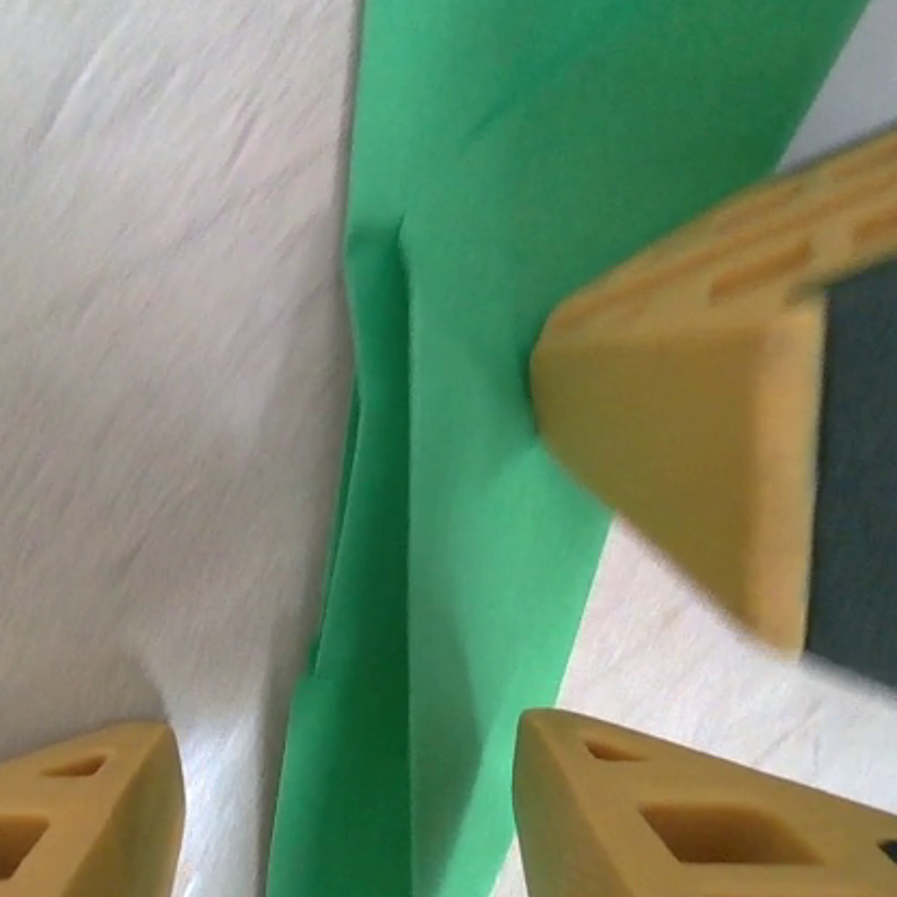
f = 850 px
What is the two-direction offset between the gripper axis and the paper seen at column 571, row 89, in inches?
right: 1.1 in and up: 2.6 in
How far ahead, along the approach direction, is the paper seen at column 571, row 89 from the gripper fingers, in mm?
about 38 mm
